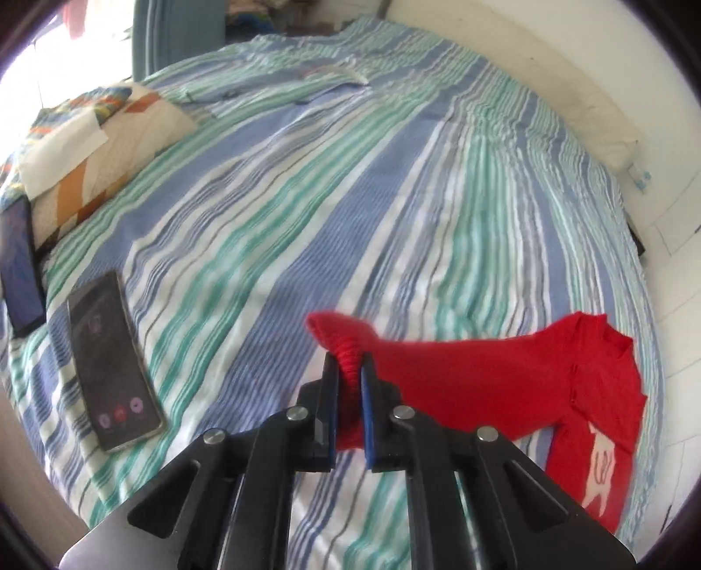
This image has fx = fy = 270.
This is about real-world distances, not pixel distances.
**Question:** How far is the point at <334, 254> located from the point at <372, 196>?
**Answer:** The distance separating the point at <334, 254> and the point at <372, 196> is roughly 10.1 centimeters.

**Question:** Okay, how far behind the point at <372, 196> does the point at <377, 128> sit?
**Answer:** The extra depth of the point at <377, 128> over the point at <372, 196> is 9.4 centimeters.

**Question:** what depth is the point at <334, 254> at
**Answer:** The estimated depth of the point at <334, 254> from the camera is 25.1 centimeters.

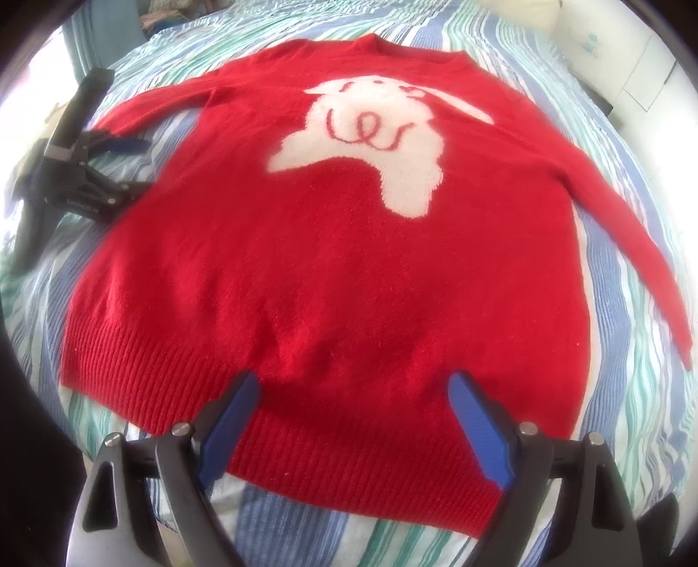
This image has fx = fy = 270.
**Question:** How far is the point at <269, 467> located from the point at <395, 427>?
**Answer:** The distance separating the point at <269, 467> and the point at <395, 427> is roughly 6.1 centimeters.

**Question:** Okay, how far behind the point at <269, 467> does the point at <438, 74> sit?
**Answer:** The extra depth of the point at <438, 74> over the point at <269, 467> is 13.0 centimeters.

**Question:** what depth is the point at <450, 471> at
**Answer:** The estimated depth of the point at <450, 471> from the camera is 10.6 centimeters.

